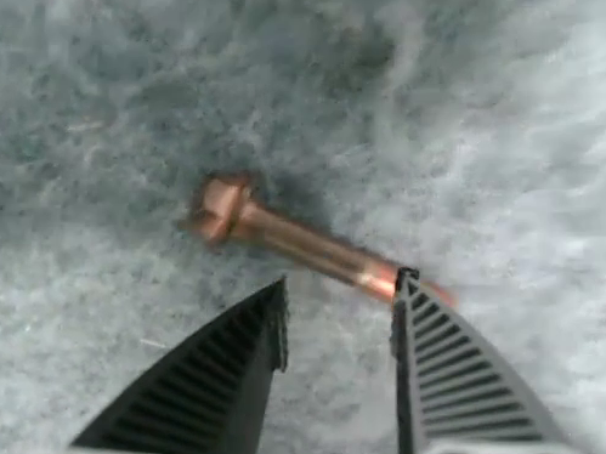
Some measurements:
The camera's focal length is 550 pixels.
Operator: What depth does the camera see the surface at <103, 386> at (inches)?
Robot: Roughly 5.8 inches
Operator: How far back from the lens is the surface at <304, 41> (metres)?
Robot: Roughly 0.129 metres
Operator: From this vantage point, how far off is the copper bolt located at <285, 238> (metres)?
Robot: Roughly 0.133 metres
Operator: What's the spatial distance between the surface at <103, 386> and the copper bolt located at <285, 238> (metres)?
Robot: Roughly 0.065 metres
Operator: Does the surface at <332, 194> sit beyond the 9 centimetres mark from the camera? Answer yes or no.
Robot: Yes
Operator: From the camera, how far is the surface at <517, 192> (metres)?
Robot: Roughly 0.145 metres
